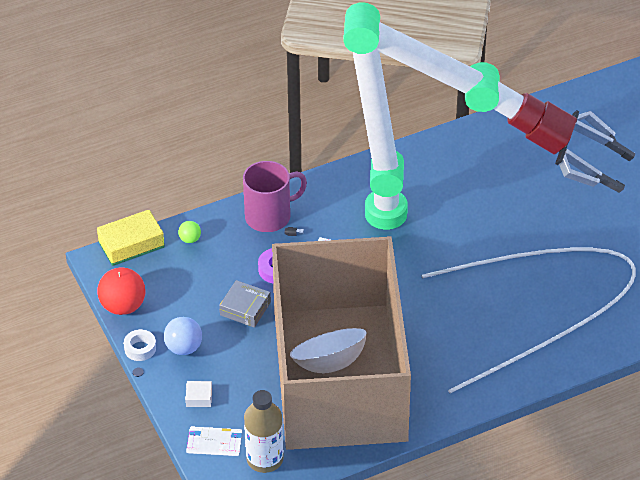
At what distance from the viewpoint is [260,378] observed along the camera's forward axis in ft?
11.149

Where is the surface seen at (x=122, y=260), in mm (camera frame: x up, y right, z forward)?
(-36, -348, 3576)

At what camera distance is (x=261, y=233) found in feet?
11.894

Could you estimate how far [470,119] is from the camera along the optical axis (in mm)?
3822

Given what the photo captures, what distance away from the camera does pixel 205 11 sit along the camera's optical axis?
5.190m

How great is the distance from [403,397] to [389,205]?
0.493 m

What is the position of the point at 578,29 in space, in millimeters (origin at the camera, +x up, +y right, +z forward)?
(533, 654, 5132)

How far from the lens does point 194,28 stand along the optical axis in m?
5.146

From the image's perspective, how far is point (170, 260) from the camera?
11.753 ft

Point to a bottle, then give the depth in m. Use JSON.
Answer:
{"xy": [263, 433], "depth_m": 3.189}

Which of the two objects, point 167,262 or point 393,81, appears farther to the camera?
point 393,81

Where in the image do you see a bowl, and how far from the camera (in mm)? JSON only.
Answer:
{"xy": [330, 350], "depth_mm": 3429}

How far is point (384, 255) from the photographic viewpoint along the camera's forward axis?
134.20 inches

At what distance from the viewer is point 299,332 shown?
136.32 inches

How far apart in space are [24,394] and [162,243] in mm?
889

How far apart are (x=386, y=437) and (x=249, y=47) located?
1994 millimetres

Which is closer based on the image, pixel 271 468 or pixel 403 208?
pixel 271 468

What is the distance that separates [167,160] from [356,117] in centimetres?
47.4
